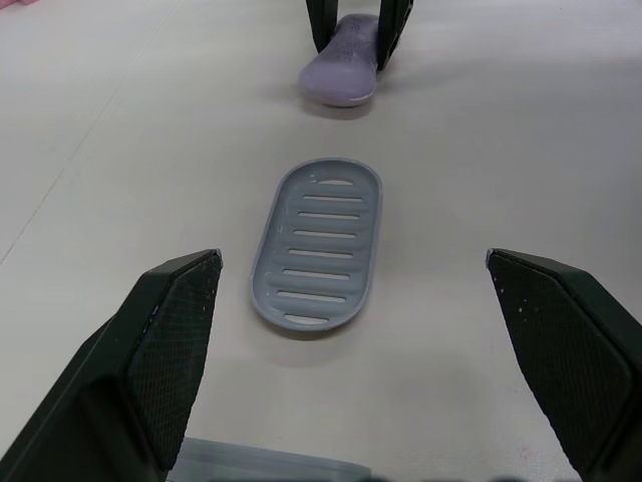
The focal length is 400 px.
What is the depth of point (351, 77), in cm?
25.5
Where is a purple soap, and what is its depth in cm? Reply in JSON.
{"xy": [339, 79], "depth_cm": 25.5}
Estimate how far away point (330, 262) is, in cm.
18.7
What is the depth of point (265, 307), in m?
0.175
